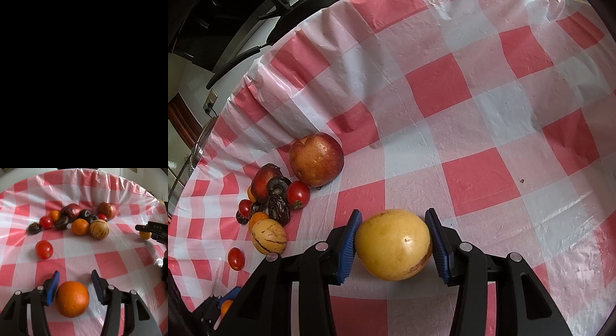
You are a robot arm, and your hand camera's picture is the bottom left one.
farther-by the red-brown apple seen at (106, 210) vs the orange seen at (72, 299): 157mm
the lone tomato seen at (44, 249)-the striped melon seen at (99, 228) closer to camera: the lone tomato
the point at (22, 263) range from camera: 130mm
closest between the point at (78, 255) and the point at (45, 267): the point at (45, 267)
